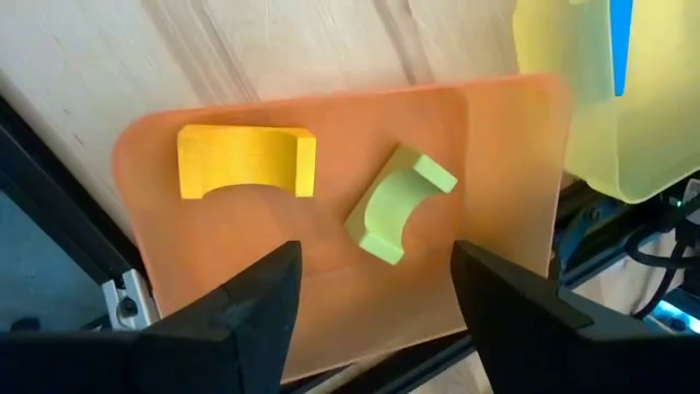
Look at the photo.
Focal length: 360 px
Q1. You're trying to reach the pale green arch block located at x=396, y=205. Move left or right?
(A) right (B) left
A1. (A) right

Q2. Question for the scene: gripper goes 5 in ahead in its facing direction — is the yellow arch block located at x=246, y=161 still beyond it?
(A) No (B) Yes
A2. (A) No

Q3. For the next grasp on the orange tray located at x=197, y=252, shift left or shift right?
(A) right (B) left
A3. (B) left

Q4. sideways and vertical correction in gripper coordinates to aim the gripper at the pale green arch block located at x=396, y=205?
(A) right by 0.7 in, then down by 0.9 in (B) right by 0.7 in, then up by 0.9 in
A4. (A) right by 0.7 in, then down by 0.9 in

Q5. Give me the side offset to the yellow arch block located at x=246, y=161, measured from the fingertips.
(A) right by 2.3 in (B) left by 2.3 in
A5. (B) left by 2.3 in

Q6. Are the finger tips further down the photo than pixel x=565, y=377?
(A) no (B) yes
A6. (A) no

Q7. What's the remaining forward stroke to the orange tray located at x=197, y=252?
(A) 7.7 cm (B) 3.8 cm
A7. (A) 7.7 cm

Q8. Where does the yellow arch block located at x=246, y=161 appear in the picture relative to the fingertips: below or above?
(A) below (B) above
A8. (B) above

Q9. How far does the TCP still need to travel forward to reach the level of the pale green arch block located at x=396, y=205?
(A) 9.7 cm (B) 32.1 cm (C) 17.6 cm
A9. (A) 9.7 cm

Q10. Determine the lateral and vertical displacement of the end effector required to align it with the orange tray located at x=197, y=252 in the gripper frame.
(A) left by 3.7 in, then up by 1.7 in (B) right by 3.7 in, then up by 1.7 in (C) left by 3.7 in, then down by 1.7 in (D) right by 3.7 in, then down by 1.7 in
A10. (C) left by 3.7 in, then down by 1.7 in

